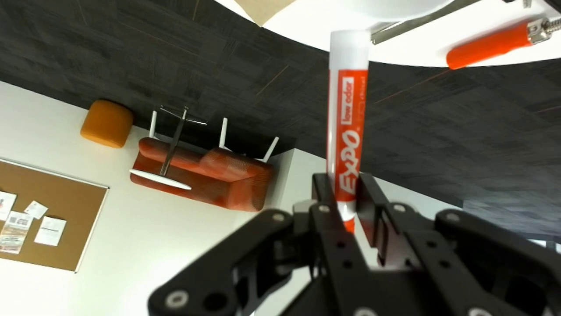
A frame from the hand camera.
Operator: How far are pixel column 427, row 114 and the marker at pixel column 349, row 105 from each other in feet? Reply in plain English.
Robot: The distance from pixel column 427, row 114 to the marker at pixel column 349, row 105 is 8.7 feet.
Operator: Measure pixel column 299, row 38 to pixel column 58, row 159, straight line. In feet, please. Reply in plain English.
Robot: Measured point to point, pixel column 299, row 38 and pixel column 58, row 159 are 19.7 feet apart.
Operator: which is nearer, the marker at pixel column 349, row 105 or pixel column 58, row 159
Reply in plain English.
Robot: Comparing the marker at pixel column 349, row 105 and pixel column 58, row 159, the smaller distance from the camera belongs to the marker at pixel column 349, row 105.
